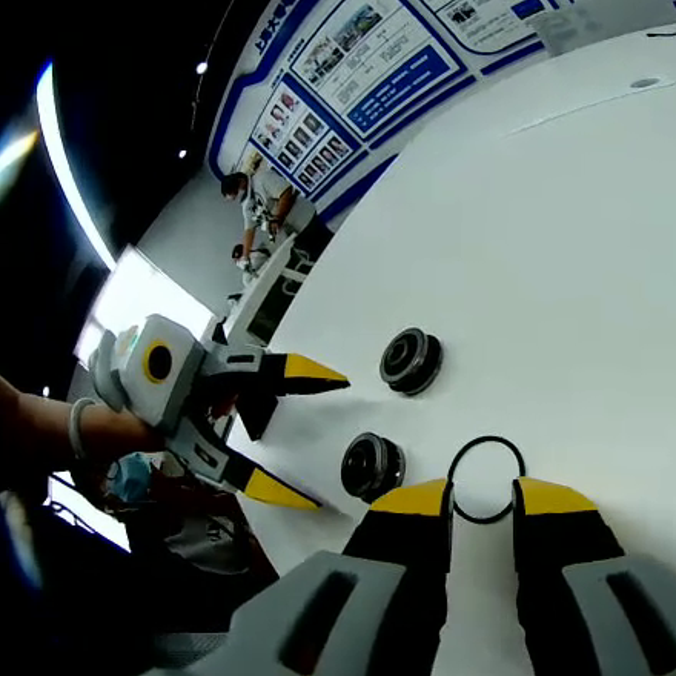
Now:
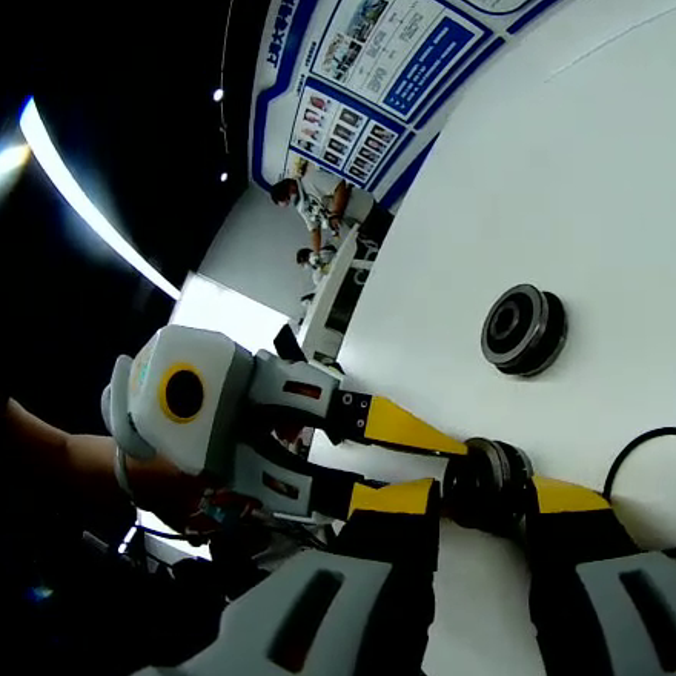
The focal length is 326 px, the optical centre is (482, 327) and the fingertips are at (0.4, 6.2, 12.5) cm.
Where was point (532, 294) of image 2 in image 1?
[418, 336]
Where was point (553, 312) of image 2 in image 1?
[431, 350]
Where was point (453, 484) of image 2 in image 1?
[348, 464]
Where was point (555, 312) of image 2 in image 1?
[433, 350]
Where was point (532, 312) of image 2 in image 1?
[416, 349]
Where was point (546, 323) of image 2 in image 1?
[424, 357]
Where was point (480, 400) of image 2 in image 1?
[373, 406]
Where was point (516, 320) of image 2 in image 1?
[405, 353]
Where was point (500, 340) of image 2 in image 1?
[392, 365]
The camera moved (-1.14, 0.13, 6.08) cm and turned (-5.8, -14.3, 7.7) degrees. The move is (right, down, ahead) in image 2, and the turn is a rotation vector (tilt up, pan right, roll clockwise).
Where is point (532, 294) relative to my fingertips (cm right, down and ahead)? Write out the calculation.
In image 1: (418, 336)
Lens distortion: small
Without the rotation = (418, 336) rotated by (5.8, 14.3, -7.7) degrees = (500, 306)
Disparity in x = 500 - 532 = -32 px
Pixels from centre = 500 - 482 = 18 px
Depth = (focal length × move right - pixels from centre × move ahead) / disparity = (326 × (-1.14) - 18 × 6.08) / (-32) = (-371.64 - 109.44) / (-32) = -481.08 / (-32) = 15.0 cm
Right of the camera = (x - centre x) × depth / focal length = (532 - 482) × 15.0 / 326 = 2.3 cm
Down from the camera = (y - centre y) × depth / focal length = (294 - 327) × 15.0 / 326 = -1.5 cm
From the fingertips = (right, down, depth) - fingertips = (2.3, -1.5, 15.0) - (0.4, 6.2, 12.5) = (1.9, -7.7, 2.5) cm
Between the fingers? no
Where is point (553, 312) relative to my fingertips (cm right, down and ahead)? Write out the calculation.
In image 1: (431, 350)
Lens distortion: small
Without the rotation = (431, 350) rotated by (5.8, 14.3, -7.7) degrees = (514, 318)
Disparity in x = 514 - 553 = -39 px
Pixels from centre = 514 - 482 = 32 px
Depth = (focal length × move right - pixels from centre × move ahead) / disparity = (326 × (-1.14) - 32 × 6.08) / (-39) = (-371.64 - 194.56) / (-39) = -566.2 / (-39) = 14.5 cm
Right of the camera = (x - centre x) × depth / focal length = (553 - 482) × 14.5 / 326 = 3.2 cm
Down from the camera = (y - centre y) × depth / focal length = (312 - 327) × 14.5 / 326 = -0.7 cm
From the fingertips = (right, down, depth) - fingertips = (3.2, -0.7, 14.5) - (0.4, 6.2, 12.5) = (2.8, -6.9, 2.0) cm
Between the fingers? no
